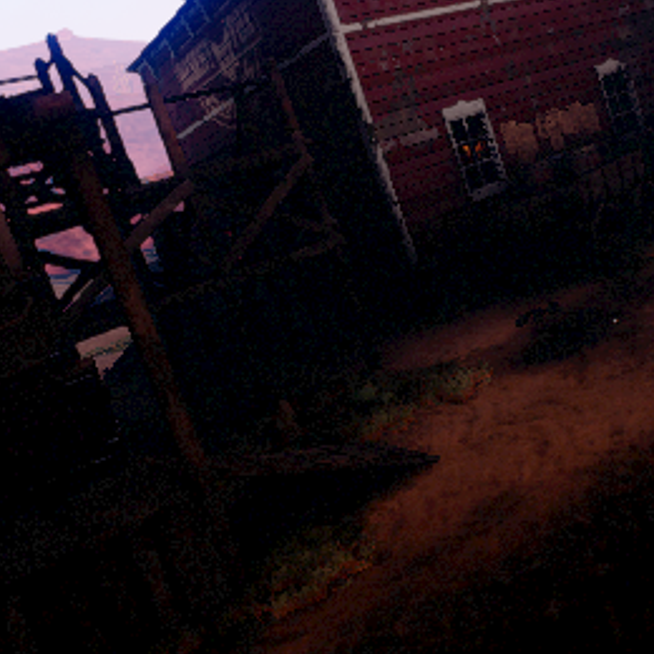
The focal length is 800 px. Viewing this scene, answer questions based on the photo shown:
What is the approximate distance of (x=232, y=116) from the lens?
694 inches

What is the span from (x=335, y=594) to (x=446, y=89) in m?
10.3

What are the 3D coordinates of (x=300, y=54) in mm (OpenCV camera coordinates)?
(-408, -4804, 14058)

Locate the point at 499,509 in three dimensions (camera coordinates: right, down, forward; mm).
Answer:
(1306, 1343, 5992)

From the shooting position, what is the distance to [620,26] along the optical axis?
15.6 metres

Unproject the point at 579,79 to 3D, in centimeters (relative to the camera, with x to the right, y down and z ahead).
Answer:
(503, -497, 1510)

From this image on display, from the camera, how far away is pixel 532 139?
1457 centimetres

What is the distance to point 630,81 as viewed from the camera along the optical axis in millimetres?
15659

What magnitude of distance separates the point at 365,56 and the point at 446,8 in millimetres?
1972

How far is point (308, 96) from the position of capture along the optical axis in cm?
1442

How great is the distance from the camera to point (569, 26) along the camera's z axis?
1500cm

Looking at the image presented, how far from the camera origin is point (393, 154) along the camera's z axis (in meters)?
13.4

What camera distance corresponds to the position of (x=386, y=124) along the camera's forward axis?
13.3m

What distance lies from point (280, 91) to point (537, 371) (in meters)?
5.24

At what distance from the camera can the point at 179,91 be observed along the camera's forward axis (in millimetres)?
19772
